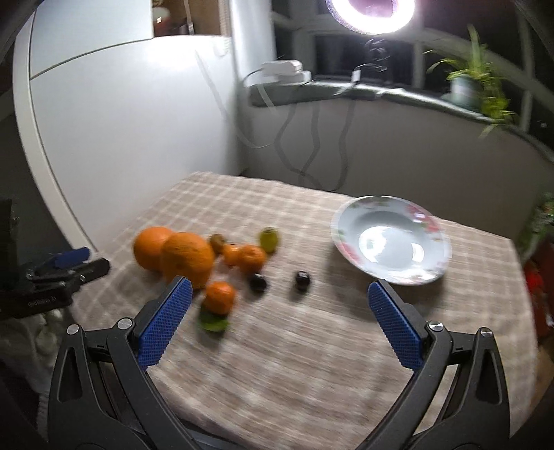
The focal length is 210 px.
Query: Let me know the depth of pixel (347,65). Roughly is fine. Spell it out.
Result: forty-one inches
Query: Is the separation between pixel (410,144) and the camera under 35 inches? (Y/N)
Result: Y
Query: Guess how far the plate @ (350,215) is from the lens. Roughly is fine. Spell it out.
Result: twelve inches
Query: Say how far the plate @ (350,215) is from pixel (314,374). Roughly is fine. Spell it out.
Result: nine inches
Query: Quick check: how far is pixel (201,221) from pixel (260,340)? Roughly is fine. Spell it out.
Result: ten inches
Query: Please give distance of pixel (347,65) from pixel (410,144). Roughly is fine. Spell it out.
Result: thirty-seven inches
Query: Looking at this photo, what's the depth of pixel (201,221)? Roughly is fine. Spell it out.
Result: fifteen inches
